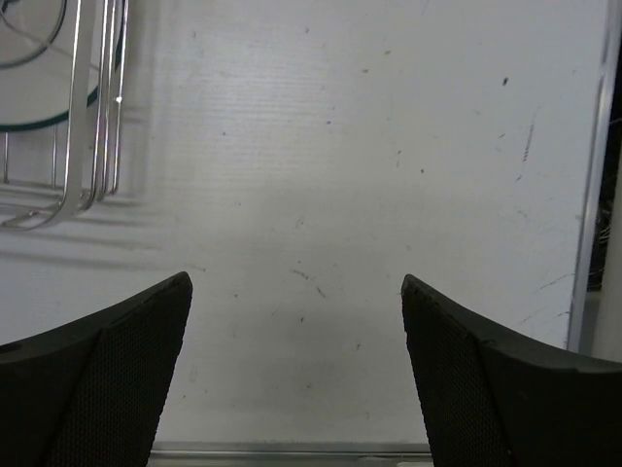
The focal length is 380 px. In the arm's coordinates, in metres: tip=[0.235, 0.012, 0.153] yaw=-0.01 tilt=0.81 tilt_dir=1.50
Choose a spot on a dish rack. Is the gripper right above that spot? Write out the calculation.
Dish rack: at (81, 177)
Going straight down, the gripper lands at: (290, 244)
Gap right in the image ~ -0.154 m
Gap up in the image ~ 0.049 m
Image right, in the arm's axes = (cos(yaw), sin(yaw)) = (cos(-0.01), sin(-0.01)) = (1.000, -0.010)
Image up, in the arm's axes = (-sin(yaw), cos(yaw)) = (0.010, 1.000)
Move = gap right * image right + gap up * image up = -0.154 * (1.000, -0.010) + 0.049 * (0.010, 1.000) = (-0.154, 0.051) m
Goal = tip + move = (0.235, 0.012) + (-0.154, 0.051) = (0.081, 0.063) m
Length of the move = sqrt((-0.154)**2 + 0.051**2) = 0.162 m
Lined up (within 0.02 m)? 0.162 >= 0.02, so no
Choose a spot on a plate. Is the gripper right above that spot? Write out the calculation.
Plate: at (35, 68)
Going straight down, the gripper lands at: (290, 244)
Gap right in the image ~ -0.179 m
Gap up in the image ~ 0.124 m
Image right, in the arm's axes = (cos(yaw), sin(yaw)) = (cos(-0.01), sin(-0.01)) = (1.000, -0.010)
Image up, in the arm's axes = (-sin(yaw), cos(yaw)) = (0.010, 1.000)
Move = gap right * image right + gap up * image up = -0.179 * (1.000, -0.010) + 0.124 * (0.010, 1.000) = (-0.178, 0.126) m
Goal = tip + move = (0.235, 0.012) + (-0.178, 0.126) = (0.057, 0.138) m
Length of the move = sqrt((-0.178)**2 + 0.126**2) = 0.218 m
Lined up (within 0.02 m)? 0.218 >= 0.02, so no
